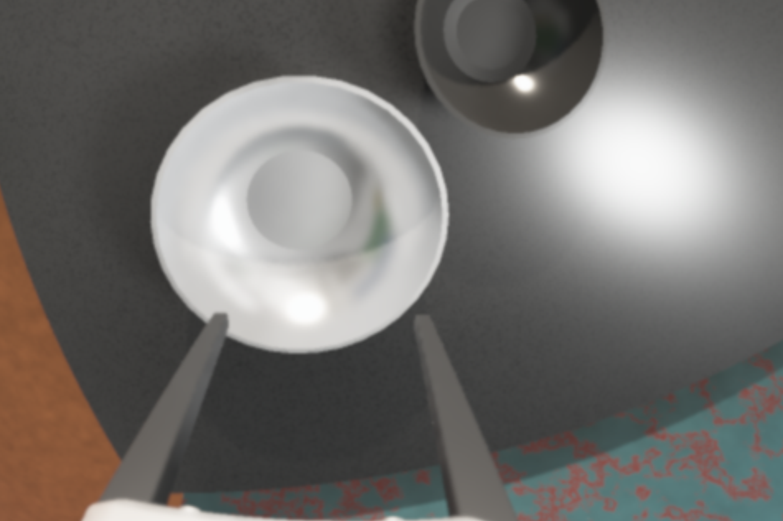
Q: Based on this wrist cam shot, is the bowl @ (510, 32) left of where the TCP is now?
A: no
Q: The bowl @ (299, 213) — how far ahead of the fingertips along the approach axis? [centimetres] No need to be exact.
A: 14
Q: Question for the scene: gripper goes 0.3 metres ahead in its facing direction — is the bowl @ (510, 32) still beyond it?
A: no
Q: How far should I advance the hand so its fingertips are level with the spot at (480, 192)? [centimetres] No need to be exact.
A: 16
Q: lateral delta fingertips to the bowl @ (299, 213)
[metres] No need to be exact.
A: 0.02 to the left
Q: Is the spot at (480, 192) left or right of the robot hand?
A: right
